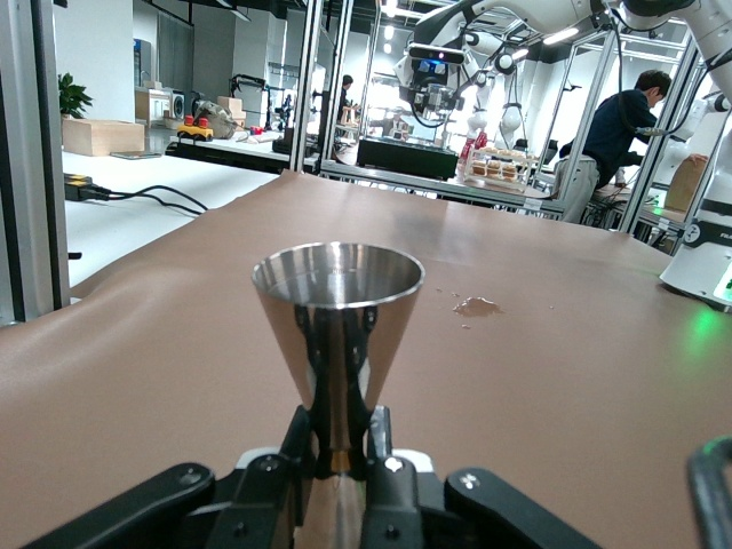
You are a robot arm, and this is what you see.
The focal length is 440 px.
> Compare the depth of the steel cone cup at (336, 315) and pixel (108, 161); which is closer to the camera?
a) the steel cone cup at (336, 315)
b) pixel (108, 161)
a
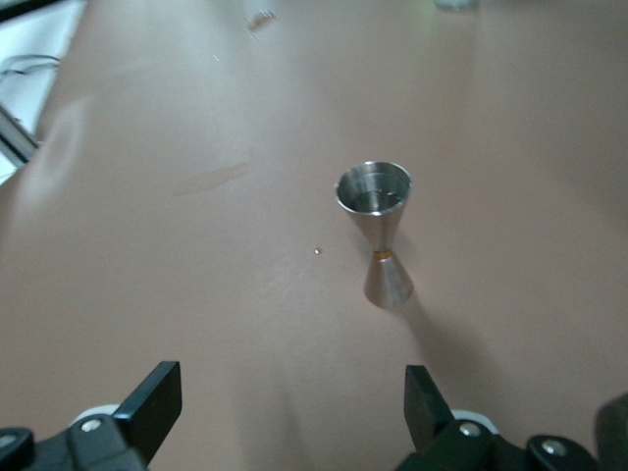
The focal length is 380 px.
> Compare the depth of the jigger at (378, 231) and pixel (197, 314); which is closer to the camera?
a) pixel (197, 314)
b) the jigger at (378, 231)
b
